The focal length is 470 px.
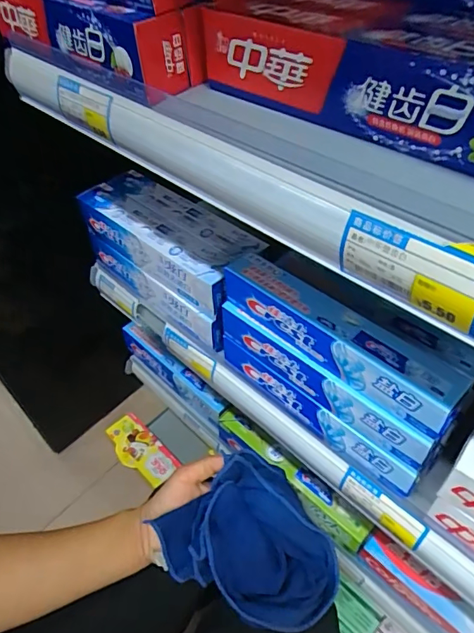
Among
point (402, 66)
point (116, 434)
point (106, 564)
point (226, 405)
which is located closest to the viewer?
point (402, 66)

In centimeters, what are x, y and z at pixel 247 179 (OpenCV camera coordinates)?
(0.6, -7.7, 26.1)

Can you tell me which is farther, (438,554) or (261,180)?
(438,554)

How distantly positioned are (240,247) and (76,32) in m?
0.21

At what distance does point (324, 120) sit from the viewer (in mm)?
268

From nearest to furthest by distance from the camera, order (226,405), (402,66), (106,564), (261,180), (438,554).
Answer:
(402,66) < (261,180) < (438,554) < (106,564) < (226,405)

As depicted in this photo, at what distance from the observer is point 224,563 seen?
0.44 meters

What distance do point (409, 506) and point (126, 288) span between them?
1.209ft

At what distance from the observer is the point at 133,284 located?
533 millimetres

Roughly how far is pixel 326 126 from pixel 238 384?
0.27 metres

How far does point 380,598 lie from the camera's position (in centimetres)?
52.4

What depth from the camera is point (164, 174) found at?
317mm

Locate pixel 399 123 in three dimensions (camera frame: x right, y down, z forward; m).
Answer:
(0.082, -0.098, 0.235)

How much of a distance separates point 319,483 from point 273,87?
1.413ft

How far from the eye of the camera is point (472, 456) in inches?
11.72

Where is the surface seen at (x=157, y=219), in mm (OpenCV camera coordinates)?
(-82, -100, 483)

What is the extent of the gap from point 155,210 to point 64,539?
335 mm

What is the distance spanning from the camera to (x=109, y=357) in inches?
47.84

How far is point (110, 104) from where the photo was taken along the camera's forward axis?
0.33m

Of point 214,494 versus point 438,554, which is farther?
point 214,494

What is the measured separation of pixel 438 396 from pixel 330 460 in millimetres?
138

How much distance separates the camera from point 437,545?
35.9 cm

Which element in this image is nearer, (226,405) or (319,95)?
(319,95)
